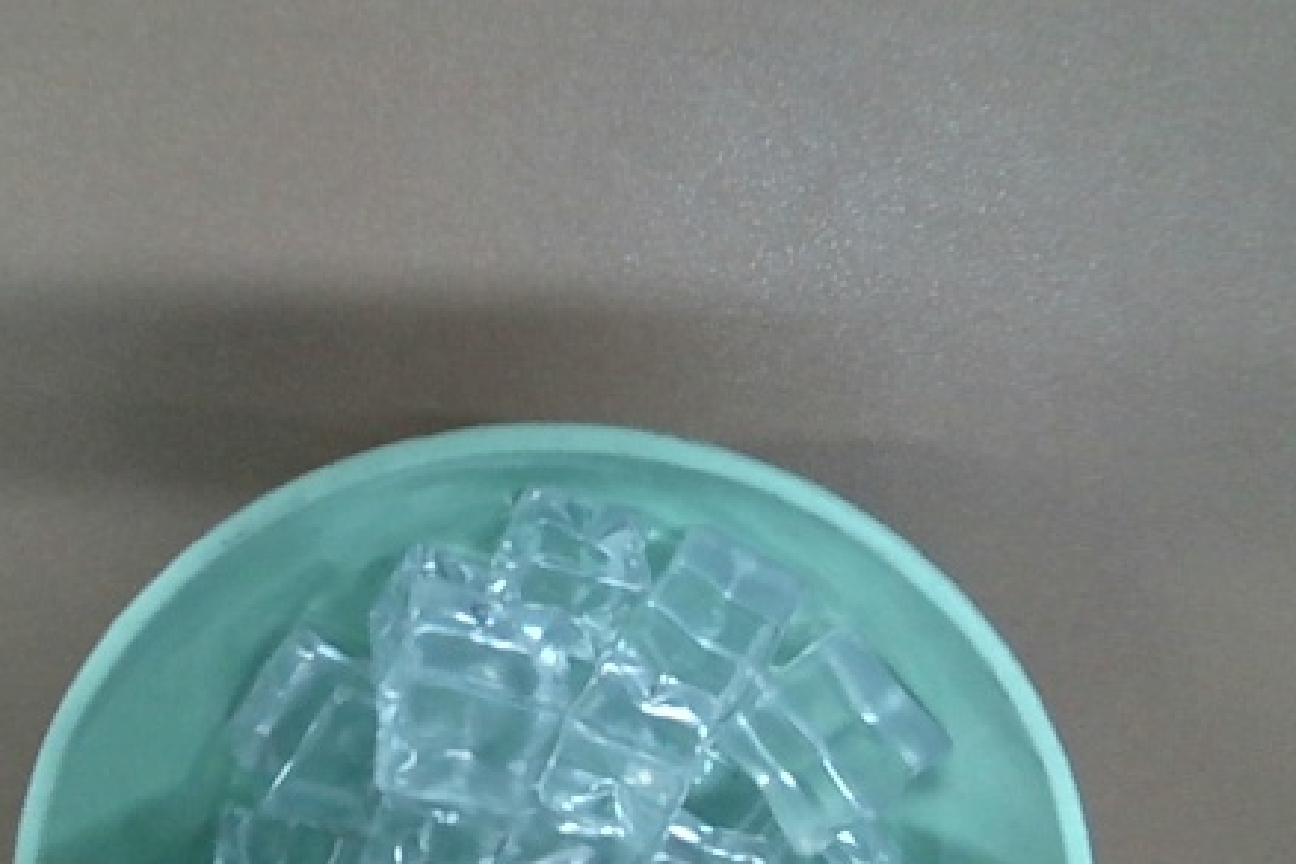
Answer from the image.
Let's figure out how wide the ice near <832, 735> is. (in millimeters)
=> 25 millimeters.
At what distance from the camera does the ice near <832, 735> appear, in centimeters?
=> 16.7 centimeters.
